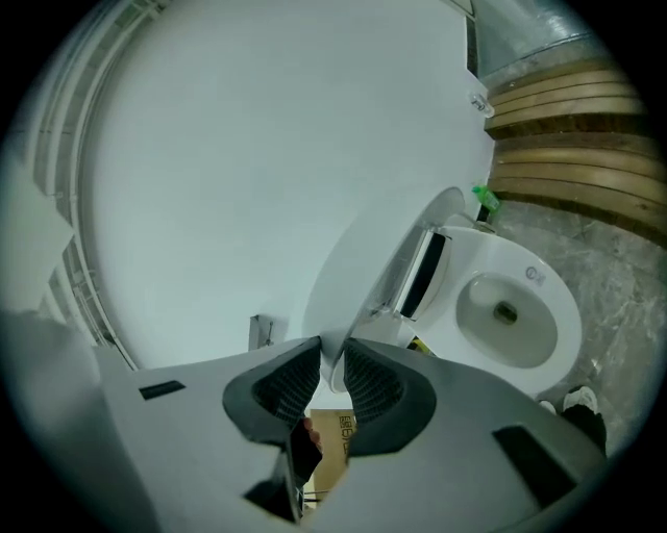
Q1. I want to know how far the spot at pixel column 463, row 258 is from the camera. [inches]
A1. 15.2 inches

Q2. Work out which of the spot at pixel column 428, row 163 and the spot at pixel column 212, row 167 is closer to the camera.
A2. The spot at pixel column 212, row 167

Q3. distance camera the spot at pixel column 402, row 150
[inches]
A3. 21.7 inches

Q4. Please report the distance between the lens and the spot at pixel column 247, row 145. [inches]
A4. 18.9 inches

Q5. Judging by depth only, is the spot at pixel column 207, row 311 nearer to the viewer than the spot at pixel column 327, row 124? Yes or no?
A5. No

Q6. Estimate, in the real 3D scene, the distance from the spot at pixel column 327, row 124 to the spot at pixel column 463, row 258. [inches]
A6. 26.3 inches

